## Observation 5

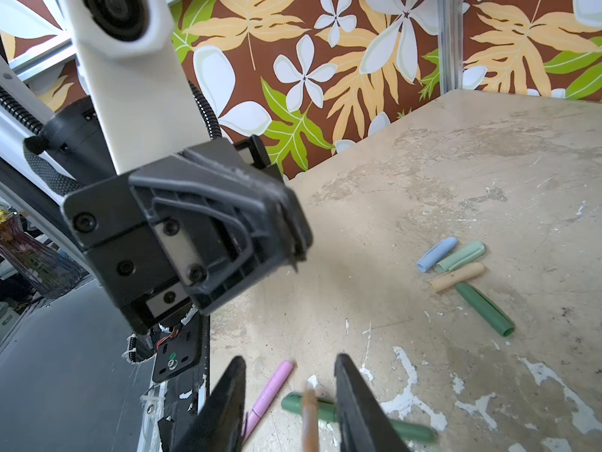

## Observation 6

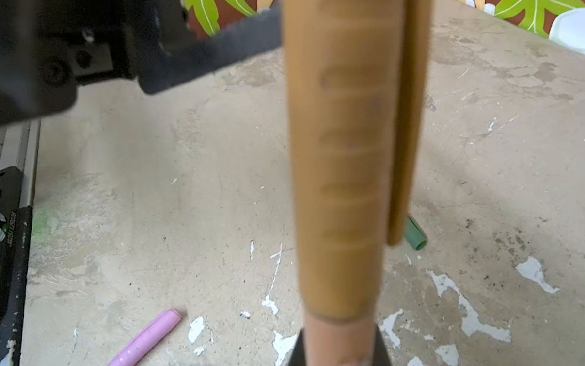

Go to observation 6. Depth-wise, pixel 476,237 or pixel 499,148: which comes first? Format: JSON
{"result": "pixel 476,237"}
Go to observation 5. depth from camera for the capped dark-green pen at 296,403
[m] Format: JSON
{"result_m": 0.26}
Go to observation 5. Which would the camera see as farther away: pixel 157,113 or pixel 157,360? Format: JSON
{"result": "pixel 157,360"}
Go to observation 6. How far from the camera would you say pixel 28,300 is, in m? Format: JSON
{"result_m": 0.32}
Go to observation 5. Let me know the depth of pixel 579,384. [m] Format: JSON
{"result_m": 0.21}
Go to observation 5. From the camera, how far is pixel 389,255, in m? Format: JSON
{"result_m": 0.36}
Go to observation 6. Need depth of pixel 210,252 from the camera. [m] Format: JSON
{"result_m": 0.32}
